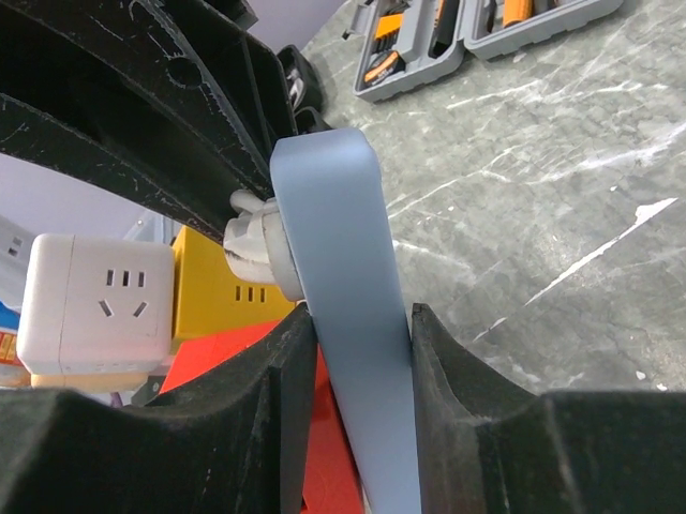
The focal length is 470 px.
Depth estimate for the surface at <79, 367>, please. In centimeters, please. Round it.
21 cm.

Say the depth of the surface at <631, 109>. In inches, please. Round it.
11 in.

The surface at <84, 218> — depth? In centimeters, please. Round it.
80 cm.

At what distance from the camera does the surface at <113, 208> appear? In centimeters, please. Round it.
80 cm.

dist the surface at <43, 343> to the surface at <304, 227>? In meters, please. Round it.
0.15 m.

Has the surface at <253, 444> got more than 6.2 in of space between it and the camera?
No.

